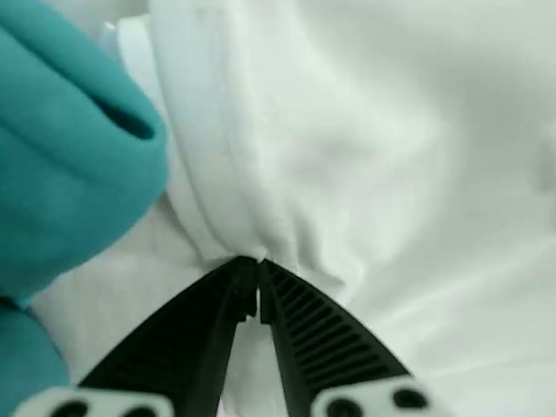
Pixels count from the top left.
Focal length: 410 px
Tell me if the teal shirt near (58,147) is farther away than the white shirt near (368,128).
nope
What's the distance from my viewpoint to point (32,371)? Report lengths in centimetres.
11.7 centimetres
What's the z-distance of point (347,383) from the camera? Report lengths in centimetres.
8.1 centimetres
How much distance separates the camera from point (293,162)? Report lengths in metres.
0.115 metres
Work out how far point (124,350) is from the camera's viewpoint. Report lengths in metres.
0.089 metres
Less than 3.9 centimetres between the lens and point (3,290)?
nope
